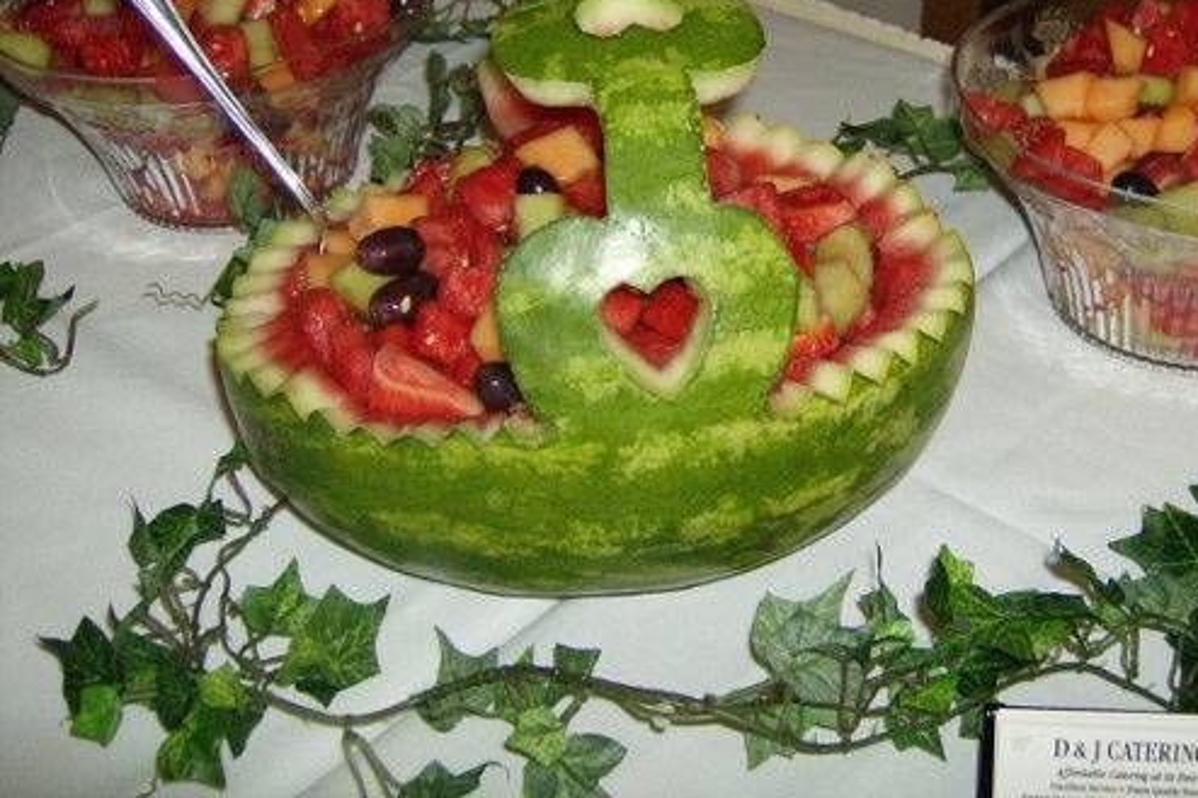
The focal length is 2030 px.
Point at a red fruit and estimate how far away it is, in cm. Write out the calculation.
Pixel: (415, 391)
Edges: (372, 372), (478, 413)
Size in pixels = sqrt((478 - 372)^2 + (413 - 372)^2) = 114 px
Actual size: about 5.3 cm
Distance from the camera = focal length * actual size / size in pixels = 2030 * 5.3 / 114 = 94.4 cm
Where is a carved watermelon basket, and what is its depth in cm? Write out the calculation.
Pixel: (580, 384)
Edges: (282, 493), (922, 202)
Size in pixels = sqrt((922 - 282)^2 + (493 - 202)^2) = 703 px
Actual size: about 31.5 cm
Distance from the camera = focal length * actual size / size in pixels = 2030 * 31.5 / 703 = 91.0 cm
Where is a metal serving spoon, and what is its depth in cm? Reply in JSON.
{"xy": [202, 69], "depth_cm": 110.4}
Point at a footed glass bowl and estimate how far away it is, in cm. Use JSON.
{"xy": [1187, 241], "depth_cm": 107.8}
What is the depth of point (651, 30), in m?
0.889
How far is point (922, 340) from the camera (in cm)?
95.6
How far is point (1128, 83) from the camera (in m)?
1.173
